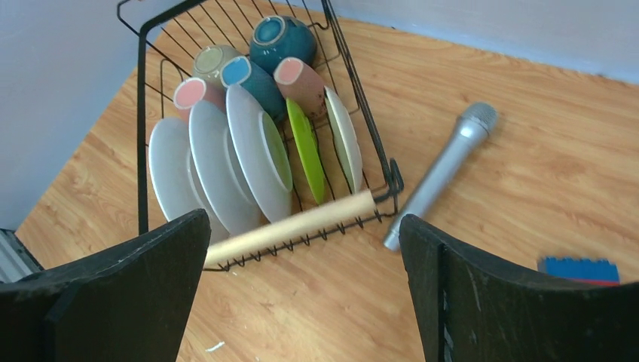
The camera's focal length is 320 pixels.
(1) How far does the spot at pixel column 555, row 244 lie from the point of view of this shot?
1. 24.2 cm
2. 15.1 cm
3. 61.8 cm
4. 38.7 cm
Solution: 4
(2) What distance separates the spot at pixel column 454, row 122 from the camera?
1. 103.3 cm
2. 47.6 cm
Solution: 2
(3) Estimate depth: the spot at pixel column 129, row 295.
1. 4.4 cm
2. 3.1 cm
3. 8.7 cm
4. 6.2 cm
Solution: 3
(4) Calculate the distance from the spot at pixel column 555, row 244 to the spot at pixel column 467, row 230.
1. 15.6 cm
2. 24.8 cm
3. 9.8 cm
4. 6.2 cm
Solution: 3
(5) I want the depth gap: how far behind the spot at pixel column 417, row 302 is the spot at pixel column 467, row 230?
1. 19.1 cm
2. 12.1 cm
3. 47.2 cm
4. 30.0 cm
Solution: 4
(6) Estimate how far from the lens the spot at pixel column 562, row 63 is.
1. 98.0 cm
2. 45.3 cm
Solution: 2
(7) distance from the spot at pixel column 454, row 122 to the spot at pixel column 198, row 190?
1. 18.7 cm
2. 37.3 cm
Solution: 2
(8) Find the distance between the spot at pixel column 198, row 190 and the camera.
1. 177.4 cm
2. 84.8 cm
3. 40.5 cm
Solution: 3
